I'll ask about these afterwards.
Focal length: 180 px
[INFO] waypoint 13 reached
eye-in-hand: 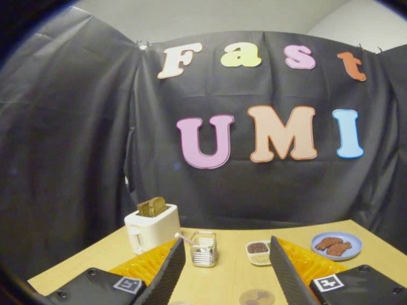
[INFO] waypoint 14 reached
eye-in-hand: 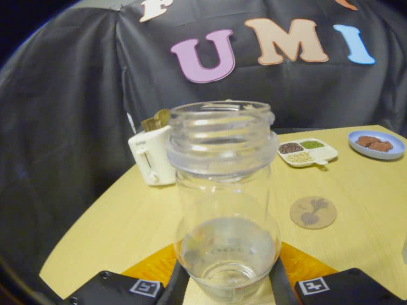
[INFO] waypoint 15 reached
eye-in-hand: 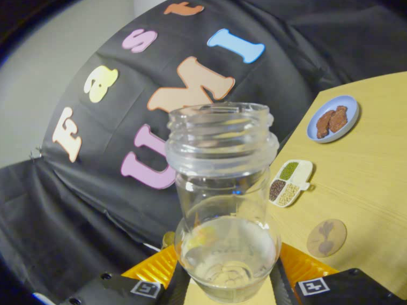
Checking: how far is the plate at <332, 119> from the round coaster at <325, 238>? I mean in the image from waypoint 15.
Around 39.0 centimetres.
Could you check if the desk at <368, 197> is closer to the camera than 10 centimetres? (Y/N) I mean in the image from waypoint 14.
N.
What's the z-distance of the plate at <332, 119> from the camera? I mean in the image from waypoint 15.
Around 40.9 centimetres.
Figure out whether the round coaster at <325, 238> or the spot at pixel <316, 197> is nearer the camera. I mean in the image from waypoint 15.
The round coaster at <325, 238>.
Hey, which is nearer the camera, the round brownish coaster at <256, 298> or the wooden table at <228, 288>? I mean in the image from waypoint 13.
The round brownish coaster.
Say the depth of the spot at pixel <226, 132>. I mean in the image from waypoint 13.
Around 80.5 centimetres.
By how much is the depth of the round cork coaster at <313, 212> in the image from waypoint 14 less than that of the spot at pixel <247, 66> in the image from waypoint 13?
58.0 centimetres.
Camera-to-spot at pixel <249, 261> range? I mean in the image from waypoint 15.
Around 8.1 centimetres.
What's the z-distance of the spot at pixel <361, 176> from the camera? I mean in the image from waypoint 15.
Around 22.4 centimetres.
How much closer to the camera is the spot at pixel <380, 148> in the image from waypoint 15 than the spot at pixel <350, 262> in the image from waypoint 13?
6.5 centimetres.
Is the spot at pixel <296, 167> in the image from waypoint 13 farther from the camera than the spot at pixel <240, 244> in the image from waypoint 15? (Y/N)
Y.
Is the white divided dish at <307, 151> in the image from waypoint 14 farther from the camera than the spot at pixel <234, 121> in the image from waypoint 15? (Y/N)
Y.
